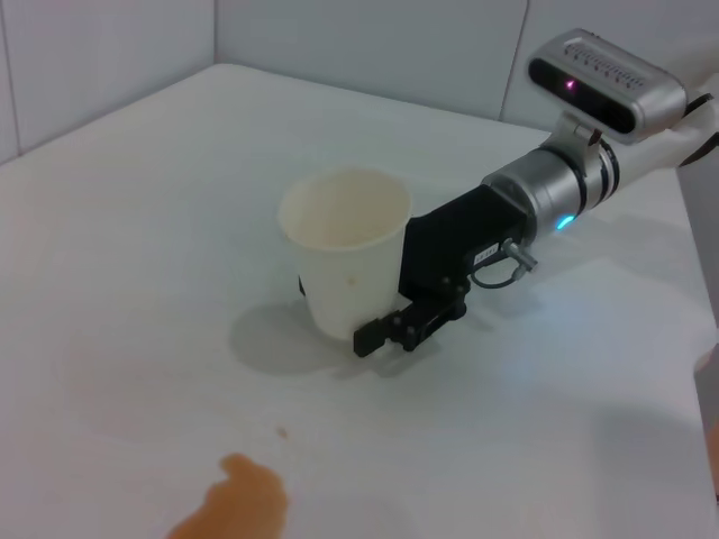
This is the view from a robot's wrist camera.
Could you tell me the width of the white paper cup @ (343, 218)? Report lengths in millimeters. Looks like 64 mm.
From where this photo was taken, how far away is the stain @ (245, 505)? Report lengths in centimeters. About 32.6 cm from the camera.
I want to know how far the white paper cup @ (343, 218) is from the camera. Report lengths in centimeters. 40.9 cm.
